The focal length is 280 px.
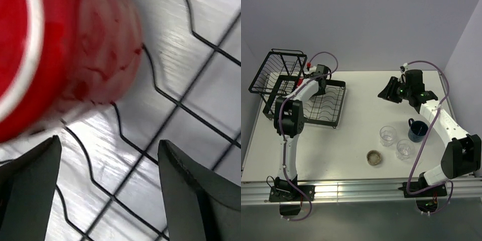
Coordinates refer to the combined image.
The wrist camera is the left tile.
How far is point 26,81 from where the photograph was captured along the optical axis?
7.9 centimetres

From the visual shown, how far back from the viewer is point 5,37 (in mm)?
78

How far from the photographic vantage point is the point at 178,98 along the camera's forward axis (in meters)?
0.171

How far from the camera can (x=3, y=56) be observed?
0.080m

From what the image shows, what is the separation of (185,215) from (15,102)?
0.212 feet

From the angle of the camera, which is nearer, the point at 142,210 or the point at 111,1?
the point at 111,1

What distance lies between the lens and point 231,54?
0.157 metres

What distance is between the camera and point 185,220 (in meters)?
0.092

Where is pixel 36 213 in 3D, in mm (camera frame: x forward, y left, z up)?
(112, 34, -37)

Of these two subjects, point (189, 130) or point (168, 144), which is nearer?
point (168, 144)

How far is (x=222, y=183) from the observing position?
0.292 feet

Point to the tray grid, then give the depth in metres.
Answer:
[227, 81], 0.161 metres

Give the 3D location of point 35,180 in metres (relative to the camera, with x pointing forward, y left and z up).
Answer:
(0.111, 0.034, -0.024)

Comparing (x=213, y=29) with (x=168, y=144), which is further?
(x=213, y=29)

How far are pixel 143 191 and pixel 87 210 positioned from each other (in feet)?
0.152

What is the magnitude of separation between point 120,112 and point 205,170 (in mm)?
90

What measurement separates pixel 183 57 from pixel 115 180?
0.095m

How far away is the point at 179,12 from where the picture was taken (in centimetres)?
16.2
